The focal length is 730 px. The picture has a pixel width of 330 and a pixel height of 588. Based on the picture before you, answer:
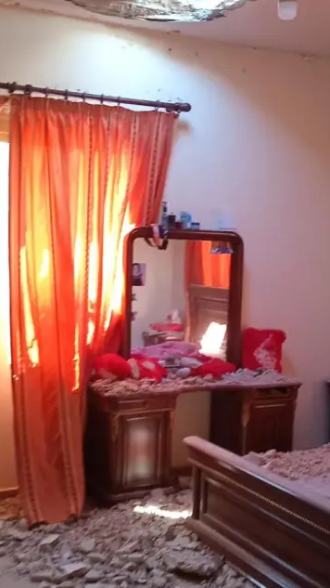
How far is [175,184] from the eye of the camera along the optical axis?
4.08 metres

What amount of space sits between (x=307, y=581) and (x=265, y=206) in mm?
2404

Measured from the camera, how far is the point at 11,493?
3.78 metres

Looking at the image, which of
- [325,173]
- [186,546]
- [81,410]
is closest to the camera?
[186,546]

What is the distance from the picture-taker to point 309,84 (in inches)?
175

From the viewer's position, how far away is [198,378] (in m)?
3.92

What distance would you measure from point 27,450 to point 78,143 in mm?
1526

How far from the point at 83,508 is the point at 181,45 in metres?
2.51

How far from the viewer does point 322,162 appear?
4.53m

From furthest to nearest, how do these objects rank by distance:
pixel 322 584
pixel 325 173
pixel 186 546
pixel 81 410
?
pixel 325 173
pixel 81 410
pixel 186 546
pixel 322 584

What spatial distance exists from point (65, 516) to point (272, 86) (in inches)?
106

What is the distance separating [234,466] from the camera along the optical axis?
292 cm

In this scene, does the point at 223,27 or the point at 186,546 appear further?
the point at 223,27

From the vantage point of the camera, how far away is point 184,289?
13.3ft

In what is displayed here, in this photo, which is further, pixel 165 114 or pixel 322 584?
pixel 165 114

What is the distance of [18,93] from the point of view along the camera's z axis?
3.61 m

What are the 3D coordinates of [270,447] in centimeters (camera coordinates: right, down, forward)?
(59, 85, 407)

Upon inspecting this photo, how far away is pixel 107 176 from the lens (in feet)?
12.3

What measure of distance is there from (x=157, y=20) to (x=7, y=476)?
244 centimetres

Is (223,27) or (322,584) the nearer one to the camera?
(322,584)

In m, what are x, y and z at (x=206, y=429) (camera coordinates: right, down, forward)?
(0.24, 0.80, 4.31)

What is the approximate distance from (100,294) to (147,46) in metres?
1.38

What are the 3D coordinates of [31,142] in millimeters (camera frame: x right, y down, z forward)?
(-651, -735, 3548)
